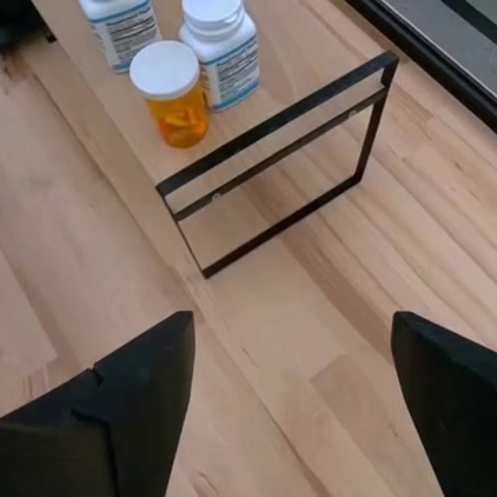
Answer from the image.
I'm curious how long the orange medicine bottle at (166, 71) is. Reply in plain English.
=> I'd put the orange medicine bottle at (166, 71) at 74 millimetres.
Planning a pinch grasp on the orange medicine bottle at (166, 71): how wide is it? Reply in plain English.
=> Around 38 millimetres, I'd say.
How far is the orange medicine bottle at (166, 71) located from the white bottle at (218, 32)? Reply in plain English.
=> Roughly 42 millimetres in a straight line.
